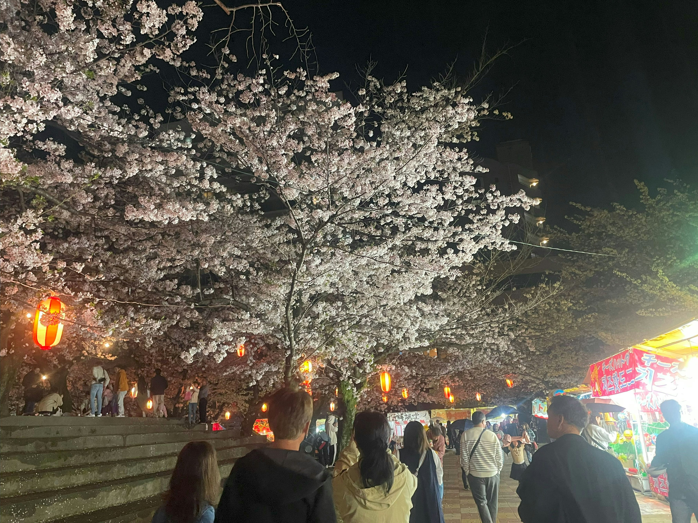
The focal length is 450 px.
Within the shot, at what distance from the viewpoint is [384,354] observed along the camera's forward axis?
16438mm

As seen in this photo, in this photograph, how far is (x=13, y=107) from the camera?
5.99 metres

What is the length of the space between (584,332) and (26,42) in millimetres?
20853

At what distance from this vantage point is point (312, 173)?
30.7ft

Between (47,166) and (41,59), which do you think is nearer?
(41,59)

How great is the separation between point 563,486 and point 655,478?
8.86 meters

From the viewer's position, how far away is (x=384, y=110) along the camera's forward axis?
33.1 feet

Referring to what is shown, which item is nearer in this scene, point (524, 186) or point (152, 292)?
point (152, 292)

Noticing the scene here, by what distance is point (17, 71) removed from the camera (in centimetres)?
661

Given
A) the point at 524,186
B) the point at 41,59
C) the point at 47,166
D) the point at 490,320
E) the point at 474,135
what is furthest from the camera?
the point at 524,186

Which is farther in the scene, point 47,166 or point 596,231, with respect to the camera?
point 596,231

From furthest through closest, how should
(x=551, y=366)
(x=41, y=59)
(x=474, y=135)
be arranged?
(x=551, y=366)
(x=474, y=135)
(x=41, y=59)

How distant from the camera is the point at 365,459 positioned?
9.73 ft

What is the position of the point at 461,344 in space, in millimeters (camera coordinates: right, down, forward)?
(4333, 3215, 17484)

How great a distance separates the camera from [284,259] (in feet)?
39.7

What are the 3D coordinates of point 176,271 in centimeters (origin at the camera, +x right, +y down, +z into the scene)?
(-434, 25, 1141)

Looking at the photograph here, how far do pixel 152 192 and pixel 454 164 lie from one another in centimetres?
713

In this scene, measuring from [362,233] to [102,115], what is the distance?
22.4ft

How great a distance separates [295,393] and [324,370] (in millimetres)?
17811

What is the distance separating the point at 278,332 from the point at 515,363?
546 inches

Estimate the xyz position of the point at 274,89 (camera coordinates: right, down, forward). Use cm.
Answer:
(-160, -366, 963)

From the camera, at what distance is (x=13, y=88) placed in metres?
6.70

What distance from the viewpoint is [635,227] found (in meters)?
16.3
